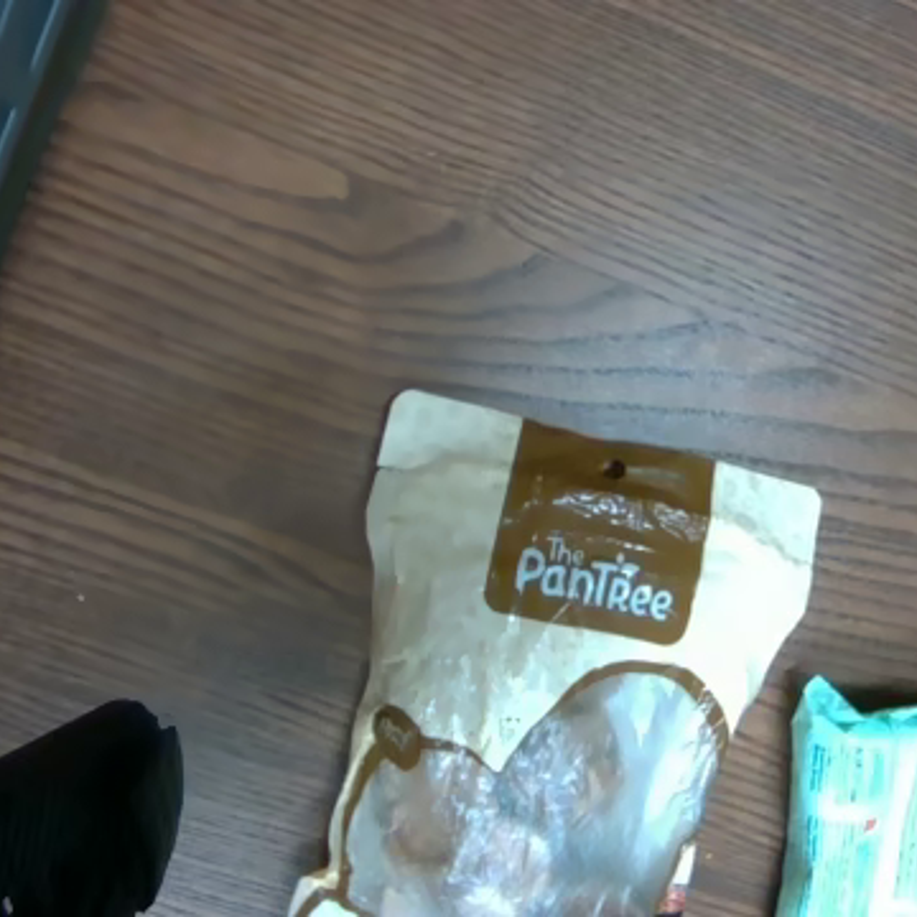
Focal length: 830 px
### For alignment with the packet at (895,767), would you move the gripper left or right?
right

### how far left-right is the Pantree pouch at (594,564) relative to the hand
right: 1.0 centimeters

### Tell me the along-axis distance from the gripper's tips to the packet at (895,767).
14.2 centimeters

